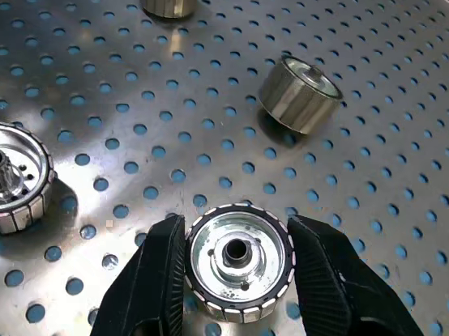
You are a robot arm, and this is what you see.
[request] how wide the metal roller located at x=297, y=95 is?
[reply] 3.6 cm
